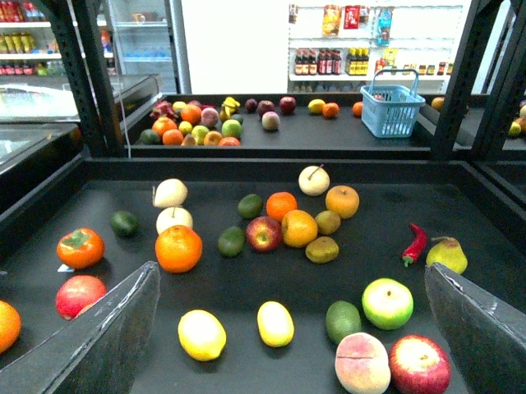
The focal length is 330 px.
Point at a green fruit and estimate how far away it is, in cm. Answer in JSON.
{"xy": [343, 321], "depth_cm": 52.5}
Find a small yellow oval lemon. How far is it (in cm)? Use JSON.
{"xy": [276, 324], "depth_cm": 53.0}
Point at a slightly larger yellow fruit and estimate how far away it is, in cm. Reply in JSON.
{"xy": [200, 333], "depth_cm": 50.2}
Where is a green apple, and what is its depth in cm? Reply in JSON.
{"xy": [387, 302], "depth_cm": 54.1}
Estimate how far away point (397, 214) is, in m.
0.863
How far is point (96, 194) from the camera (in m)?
0.961
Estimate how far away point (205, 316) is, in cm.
52.8
